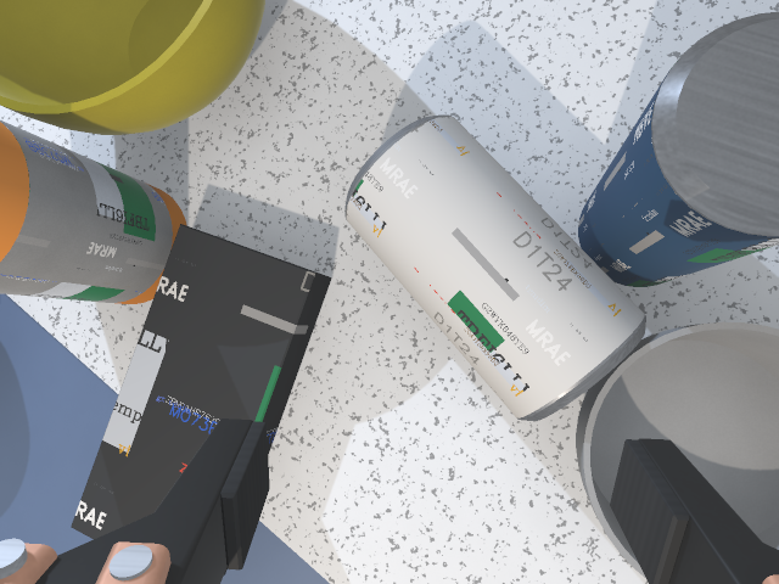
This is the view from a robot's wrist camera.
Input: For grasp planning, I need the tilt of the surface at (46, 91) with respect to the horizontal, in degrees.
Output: Approximately 67°.
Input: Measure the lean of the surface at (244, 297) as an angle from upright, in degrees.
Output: Approximately 90°.
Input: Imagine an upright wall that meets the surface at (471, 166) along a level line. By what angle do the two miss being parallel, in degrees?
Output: Approximately 52°.
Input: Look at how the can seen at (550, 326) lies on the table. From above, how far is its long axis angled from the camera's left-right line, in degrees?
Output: Approximately 50°.
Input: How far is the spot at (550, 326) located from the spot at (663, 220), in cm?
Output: Approximately 5.9 centimeters.
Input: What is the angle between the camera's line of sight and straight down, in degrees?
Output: Approximately 13°.
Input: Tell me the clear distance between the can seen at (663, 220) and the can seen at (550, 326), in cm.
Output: Approximately 0.5 centimeters.
